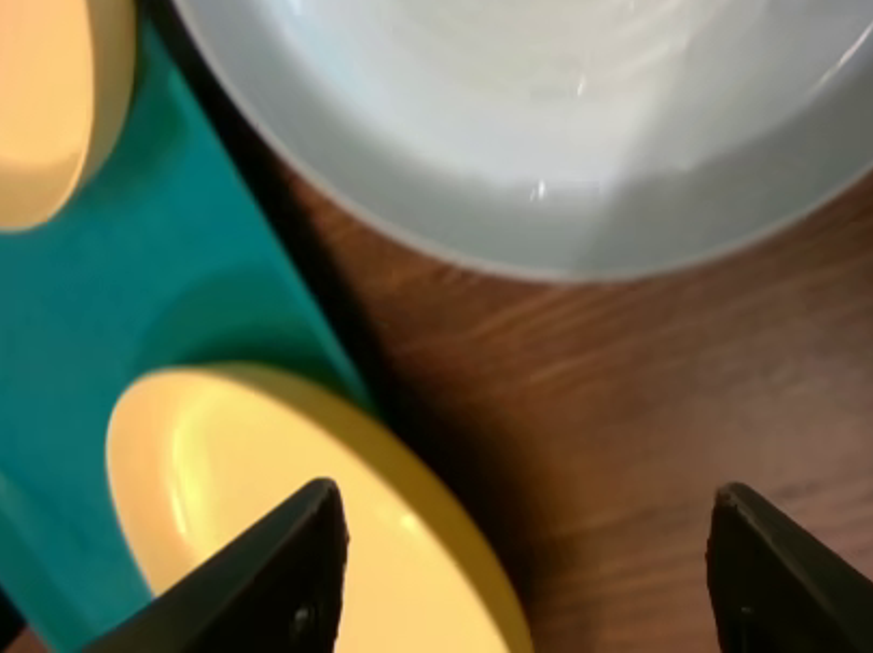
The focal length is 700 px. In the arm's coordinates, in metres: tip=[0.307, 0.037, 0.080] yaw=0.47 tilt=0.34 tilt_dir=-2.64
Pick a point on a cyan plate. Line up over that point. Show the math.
Cyan plate: pixel (593, 50)
Spot straight below the gripper: (637, 281)
Gap right in the image: about -0.016 m
Gap up in the image: about 0.048 m
Image right, in the arm's axes = (cos(yaw), sin(yaw)) = (cos(0.47), sin(0.47)) = (0.892, 0.453)
Image up, in the arm's axes = (-sin(yaw), cos(yaw)) = (-0.453, 0.892)
Move = gap right * image right + gap up * image up = -0.016 * (0.892, 0.453) + 0.048 * (-0.453, 0.892) = (-0.036, 0.036) m
Target = tip + move = (0.307, 0.037) + (-0.036, 0.036) = (0.271, 0.073) m
Length of the move = sqrt((-0.036)^2 + 0.036^2) = 0.051 m
Lined up already (within 0.02 m)? 0.051 >= 0.02, so no
